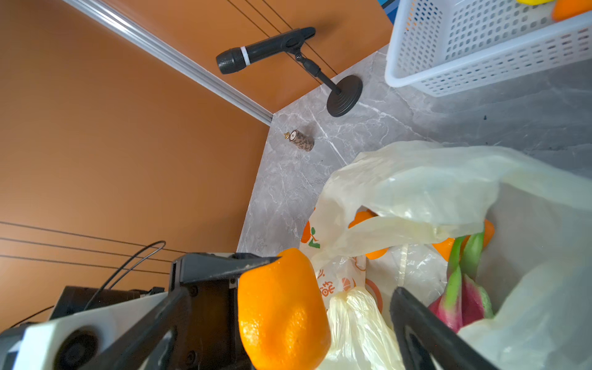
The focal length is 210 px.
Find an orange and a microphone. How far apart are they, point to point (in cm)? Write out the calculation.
Orange: pixel (282, 314), depth ≈ 11.3 cm
Microphone: pixel (241, 57), depth ≈ 46.1 cm
Difference across the image ≈ 33.8 cm
Depth difference = 46.1 - 11.3 = 34.8 cm
Total distance = √(difference across the image² + depth difference²) = √(33.8² + 34.8²) = 48.5 cm
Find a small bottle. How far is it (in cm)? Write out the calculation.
Position in the image: (301, 140)
Edges: (286, 132), (313, 146)
Size in the image = √((313 - 286)² + (146 - 132)²) = 30 px
Actual size ≈ 9.2 cm
Distance from the camera = focal length · actual size / size in the image = 210 · 9.2 / 30 = 64.4 cm
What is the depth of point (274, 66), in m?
0.72
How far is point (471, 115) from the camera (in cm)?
33.0
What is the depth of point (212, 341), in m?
0.16
